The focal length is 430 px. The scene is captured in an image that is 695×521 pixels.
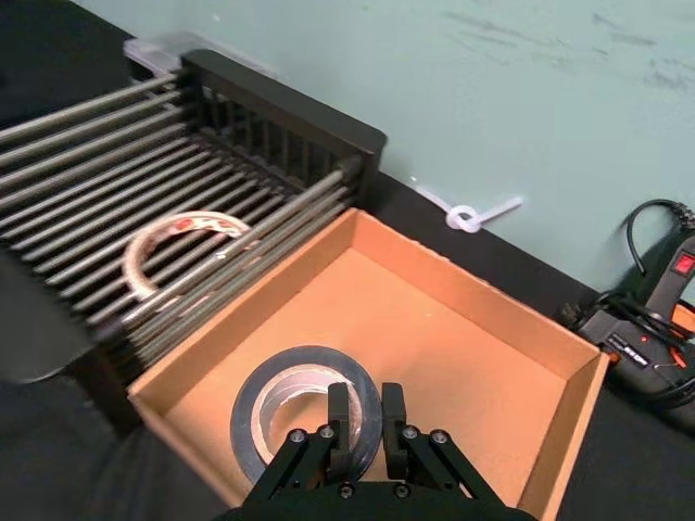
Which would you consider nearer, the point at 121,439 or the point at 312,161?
the point at 121,439

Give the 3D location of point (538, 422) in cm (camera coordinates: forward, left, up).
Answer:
(26.7, -11.8, -9.8)

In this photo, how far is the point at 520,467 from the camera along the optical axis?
0.813ft

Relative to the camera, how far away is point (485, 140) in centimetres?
34.1

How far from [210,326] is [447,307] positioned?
0.172 m

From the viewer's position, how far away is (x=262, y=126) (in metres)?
0.381

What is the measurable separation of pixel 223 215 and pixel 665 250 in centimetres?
30.7

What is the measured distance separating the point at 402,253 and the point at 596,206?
0.146 metres

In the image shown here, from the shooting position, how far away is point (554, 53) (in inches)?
10.91

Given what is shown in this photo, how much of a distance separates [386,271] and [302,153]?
12.5 cm

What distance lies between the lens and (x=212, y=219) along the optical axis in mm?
328

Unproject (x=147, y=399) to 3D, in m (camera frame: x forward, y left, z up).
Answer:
(0.226, 0.108, -0.071)

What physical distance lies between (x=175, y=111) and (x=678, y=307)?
0.424 meters

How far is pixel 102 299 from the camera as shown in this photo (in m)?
0.288

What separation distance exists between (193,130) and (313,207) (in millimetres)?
205

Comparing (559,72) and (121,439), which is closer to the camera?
(121,439)

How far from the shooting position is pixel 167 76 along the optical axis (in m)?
0.370

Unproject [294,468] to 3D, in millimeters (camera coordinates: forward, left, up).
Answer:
(144, 19, -68)

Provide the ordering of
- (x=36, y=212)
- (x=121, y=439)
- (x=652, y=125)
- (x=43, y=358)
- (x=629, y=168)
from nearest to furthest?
(x=43, y=358) < (x=121, y=439) < (x=652, y=125) < (x=629, y=168) < (x=36, y=212)

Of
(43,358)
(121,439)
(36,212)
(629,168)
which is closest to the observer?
(43,358)

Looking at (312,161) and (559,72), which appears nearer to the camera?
(559,72)

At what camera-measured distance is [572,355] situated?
0.276 meters

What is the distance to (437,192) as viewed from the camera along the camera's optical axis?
1.320 ft
